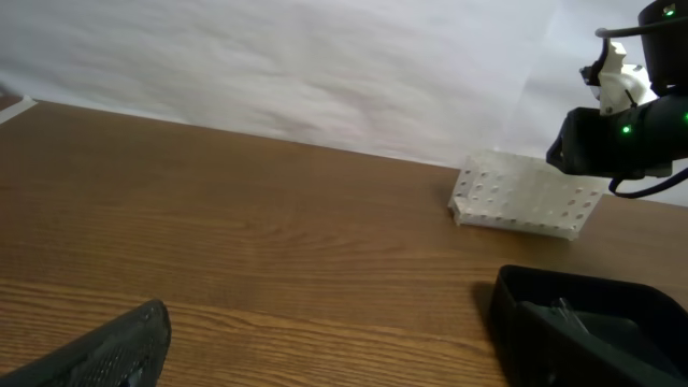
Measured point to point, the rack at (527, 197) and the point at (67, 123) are 27.8 inches apart.
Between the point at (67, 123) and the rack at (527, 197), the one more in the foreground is the rack at (527, 197).
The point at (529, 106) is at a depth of 23.2 inches.
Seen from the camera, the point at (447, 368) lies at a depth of 11.4 inches.
